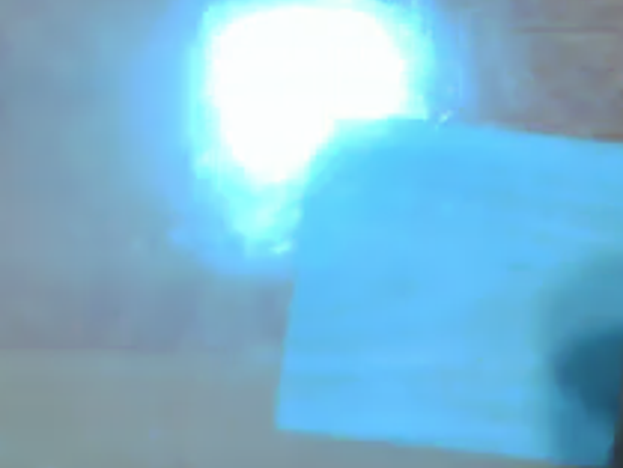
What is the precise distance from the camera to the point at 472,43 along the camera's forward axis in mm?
294

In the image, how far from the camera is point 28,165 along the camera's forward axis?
30.0cm

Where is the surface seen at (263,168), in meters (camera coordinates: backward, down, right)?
(-0.297, -0.014, -0.010)

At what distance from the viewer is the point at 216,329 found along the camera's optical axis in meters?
0.297

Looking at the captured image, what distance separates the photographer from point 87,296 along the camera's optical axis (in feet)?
0.981

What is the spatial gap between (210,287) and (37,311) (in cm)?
3.7

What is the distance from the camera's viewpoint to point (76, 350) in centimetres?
29.9

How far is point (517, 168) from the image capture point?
0.804ft

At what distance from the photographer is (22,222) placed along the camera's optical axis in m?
0.300

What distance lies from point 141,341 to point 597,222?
107mm

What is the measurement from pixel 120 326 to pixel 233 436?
0.034 meters

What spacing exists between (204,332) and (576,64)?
101mm

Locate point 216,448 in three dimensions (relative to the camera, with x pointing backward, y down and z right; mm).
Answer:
(-297, 47, -20)

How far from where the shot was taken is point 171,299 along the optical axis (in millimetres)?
298

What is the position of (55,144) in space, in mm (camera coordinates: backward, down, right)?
(-300, -19, -55)

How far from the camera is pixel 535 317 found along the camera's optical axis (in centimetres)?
24.6
